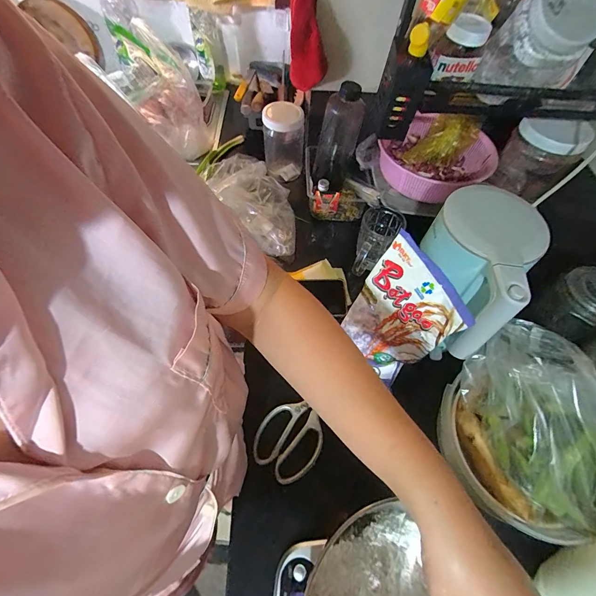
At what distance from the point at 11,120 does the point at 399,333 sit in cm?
44.6

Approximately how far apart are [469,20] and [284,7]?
1.975 feet

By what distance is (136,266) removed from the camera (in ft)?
0.61

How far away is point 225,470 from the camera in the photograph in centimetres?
35.7

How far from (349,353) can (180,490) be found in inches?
6.21

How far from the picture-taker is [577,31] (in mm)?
366

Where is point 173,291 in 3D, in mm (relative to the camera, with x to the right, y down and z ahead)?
(-75, -4, 199)

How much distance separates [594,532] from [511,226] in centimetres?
36.2

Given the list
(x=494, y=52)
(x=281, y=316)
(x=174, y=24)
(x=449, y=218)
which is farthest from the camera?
(x=174, y=24)

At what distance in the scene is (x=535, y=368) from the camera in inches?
15.35

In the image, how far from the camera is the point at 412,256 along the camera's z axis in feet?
1.49

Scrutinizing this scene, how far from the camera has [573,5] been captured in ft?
1.21

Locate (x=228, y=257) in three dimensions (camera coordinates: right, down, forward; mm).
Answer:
(-55, -33, 262)

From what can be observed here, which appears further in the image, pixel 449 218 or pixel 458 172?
pixel 458 172

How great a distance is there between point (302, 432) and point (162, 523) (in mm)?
304

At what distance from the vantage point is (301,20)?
54.9cm

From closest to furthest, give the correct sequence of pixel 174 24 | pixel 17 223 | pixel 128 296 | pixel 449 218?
pixel 17 223 < pixel 128 296 < pixel 449 218 < pixel 174 24

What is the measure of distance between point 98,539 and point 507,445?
464 mm

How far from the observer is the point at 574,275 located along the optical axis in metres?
0.50

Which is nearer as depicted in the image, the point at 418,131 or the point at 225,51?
the point at 418,131

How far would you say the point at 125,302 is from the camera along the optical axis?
0.18 meters

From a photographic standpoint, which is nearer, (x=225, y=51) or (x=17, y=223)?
(x=17, y=223)

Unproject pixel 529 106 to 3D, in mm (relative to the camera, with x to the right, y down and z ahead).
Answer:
(360, -297, 487)
